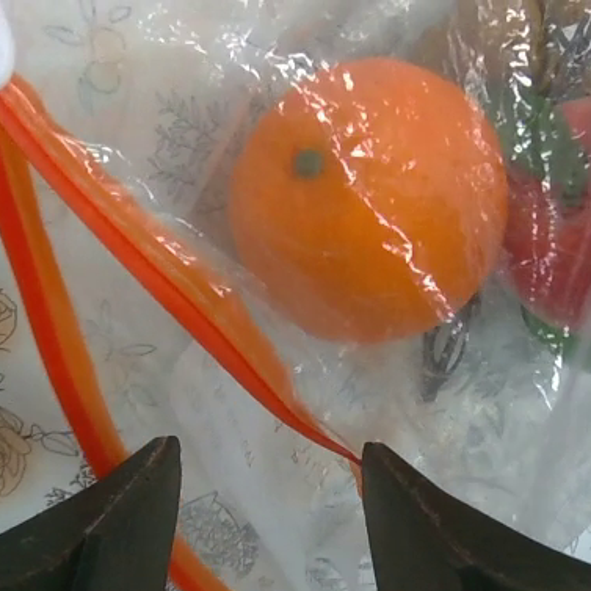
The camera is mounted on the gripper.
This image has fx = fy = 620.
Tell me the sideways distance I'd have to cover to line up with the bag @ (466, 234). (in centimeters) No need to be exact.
right 5 cm

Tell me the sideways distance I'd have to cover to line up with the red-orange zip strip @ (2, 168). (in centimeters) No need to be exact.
left 4 cm

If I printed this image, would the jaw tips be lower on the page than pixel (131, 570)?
no

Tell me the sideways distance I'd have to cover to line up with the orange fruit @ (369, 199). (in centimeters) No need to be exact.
right 2 cm

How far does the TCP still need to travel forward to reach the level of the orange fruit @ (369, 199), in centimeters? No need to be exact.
roughly 4 cm

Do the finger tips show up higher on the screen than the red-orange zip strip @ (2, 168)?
no

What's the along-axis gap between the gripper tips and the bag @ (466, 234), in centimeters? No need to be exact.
roughly 4 cm

